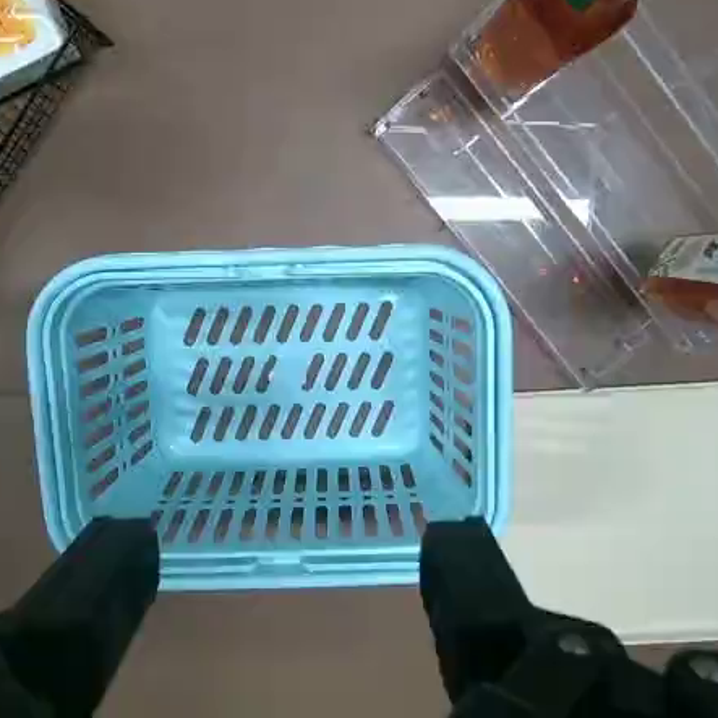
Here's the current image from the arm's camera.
Q: how wide would u say the turquoise basket is
A: ~319 millimetres
